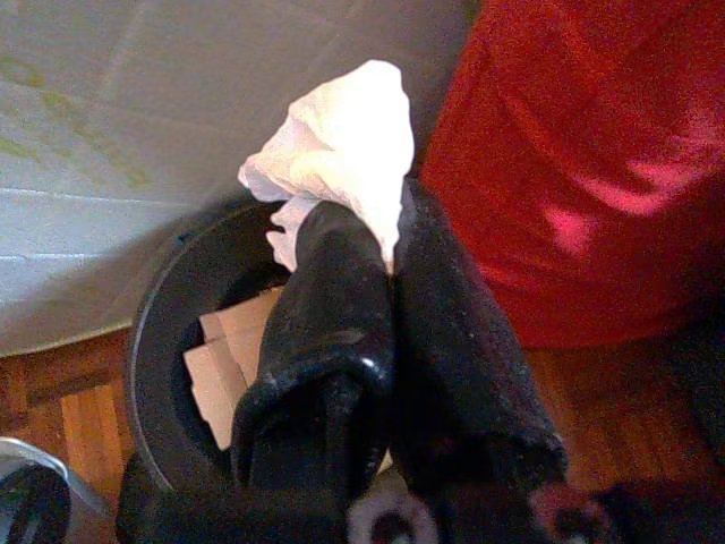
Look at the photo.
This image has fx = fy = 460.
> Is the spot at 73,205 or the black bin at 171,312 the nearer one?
The spot at 73,205
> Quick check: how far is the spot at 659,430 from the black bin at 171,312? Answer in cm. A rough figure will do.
61 centimetres
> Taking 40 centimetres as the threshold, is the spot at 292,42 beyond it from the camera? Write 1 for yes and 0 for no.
0
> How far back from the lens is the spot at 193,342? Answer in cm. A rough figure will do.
44 centimetres
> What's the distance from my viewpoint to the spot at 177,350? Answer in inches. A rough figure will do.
17 inches
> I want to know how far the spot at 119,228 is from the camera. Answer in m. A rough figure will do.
0.37 metres
